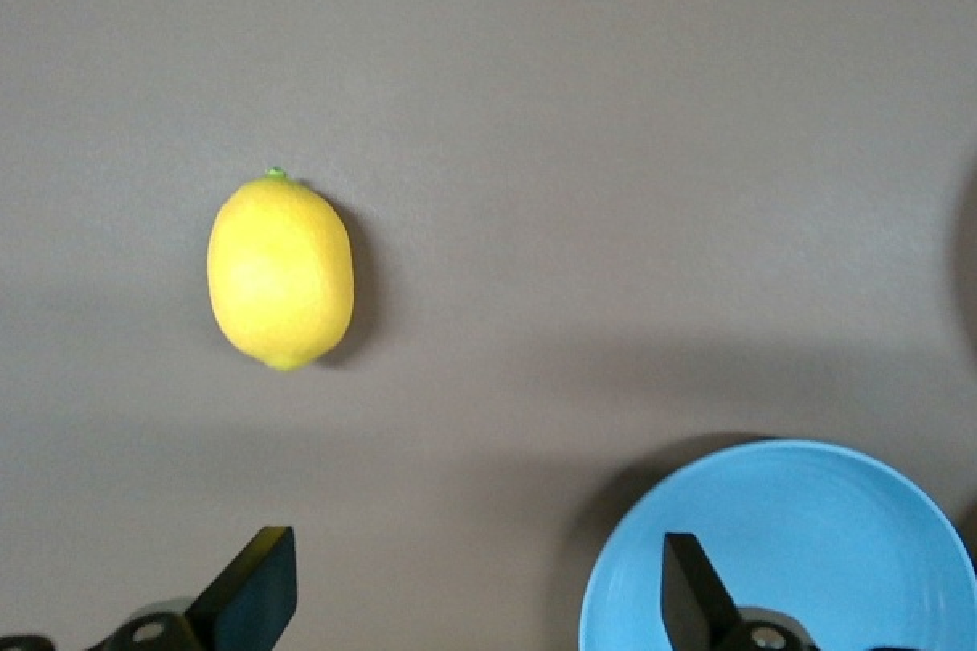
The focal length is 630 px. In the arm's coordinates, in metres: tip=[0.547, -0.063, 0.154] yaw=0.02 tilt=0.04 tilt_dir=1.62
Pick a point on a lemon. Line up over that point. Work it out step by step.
Lemon: at (280, 270)
Going straight down, the gripper lands at: (500, 434)
Error right in the picture ≈ -0.086 m
Error up in the picture ≈ 0.083 m
Picture right, in the arm's axes = (cos(yaw), sin(yaw)) = (cos(0.02), sin(0.02)) = (1.000, 0.020)
Picture up, in the arm's axes = (-sin(yaw), cos(yaw)) = (-0.020, 1.000)
Move = error right · picture right + error up · picture up = -0.086 · (1.000, 0.020) + 0.083 · (-0.020, 1.000) = (-0.088, 0.081) m
New position = tip + move = (0.547, -0.063) + (-0.088, 0.081) = (0.459, 0.018) m
Length of the move = √((-0.088)² + 0.081²) = 0.120 m
Lined up before moving (within 0.02 m)? 0.120 ≥ 0.02, so no
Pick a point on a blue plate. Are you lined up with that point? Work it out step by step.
Blue plate: at (802, 545)
Going straight down, the gripper lands at: (500, 434)
Error right in the picture ≈ 0.154 m
Error up in the picture ≈ -0.061 m
Picture right, in the arm's axes = (cos(yaw), sin(yaw)) = (cos(0.02), sin(0.02)) = (1.000, 0.020)
Picture up, in the arm's axes = (-sin(yaw), cos(yaw)) = (-0.020, 1.000)
Move = error right · picture right + error up · picture up = 0.154 · (1.000, 0.020) + (-0.061) · (-0.020, 1.000) = (0.155, -0.058) m
New position = tip + move = (0.547, -0.063) + (0.155, -0.058) = (0.702, -0.121) m
Length of the move = √(0.155² + (-0.058)²) = 0.165 m
Lined up (within 0.02 m)? 0.165 ≥ 0.02, so no
